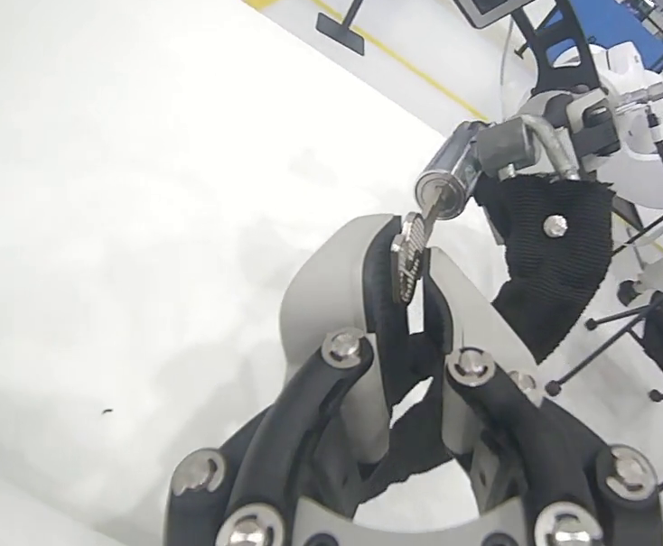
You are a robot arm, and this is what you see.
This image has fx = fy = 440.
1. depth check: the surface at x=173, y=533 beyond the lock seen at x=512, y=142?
No
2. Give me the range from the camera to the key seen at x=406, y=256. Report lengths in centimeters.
12.4 centimeters
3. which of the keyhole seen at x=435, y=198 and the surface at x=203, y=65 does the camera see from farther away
The surface at x=203, y=65
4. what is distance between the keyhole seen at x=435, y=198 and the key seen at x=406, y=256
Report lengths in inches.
1.1 inches
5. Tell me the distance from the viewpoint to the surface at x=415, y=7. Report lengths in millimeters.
3399 millimeters
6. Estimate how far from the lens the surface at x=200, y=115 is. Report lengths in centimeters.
40.2 centimeters
